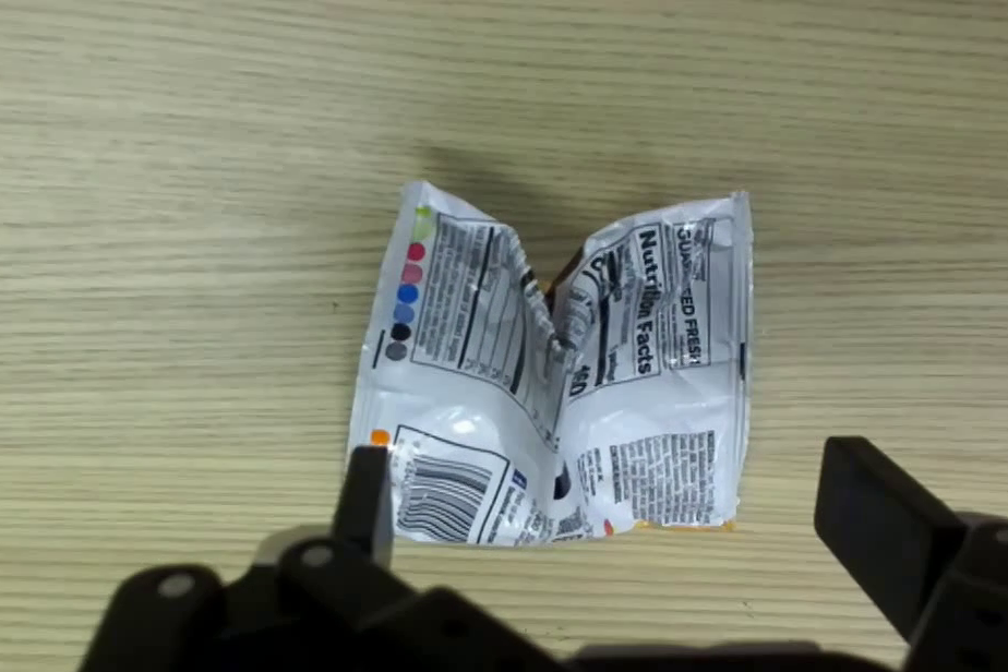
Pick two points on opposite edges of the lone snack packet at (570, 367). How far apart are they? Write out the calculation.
Actual size ≈ 11.1 cm
Edge pixels: (362, 360), (748, 373)
Apparent size = √((748 − 362)² + (373 − 360)²) = 386 px
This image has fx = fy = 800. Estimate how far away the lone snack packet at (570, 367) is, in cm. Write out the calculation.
Distance = focal length × actual size ÷ apparent size = 800 × 11.1 ÷ 386 = 23.0 cm
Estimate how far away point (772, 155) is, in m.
0.23
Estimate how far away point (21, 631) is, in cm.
28.1
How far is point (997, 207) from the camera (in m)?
0.24
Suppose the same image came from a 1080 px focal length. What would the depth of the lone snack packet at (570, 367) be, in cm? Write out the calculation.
Distance = focal length × actual size ÷ apparent size = 1080 × 11.1 ÷ 386 = 31.1 cm
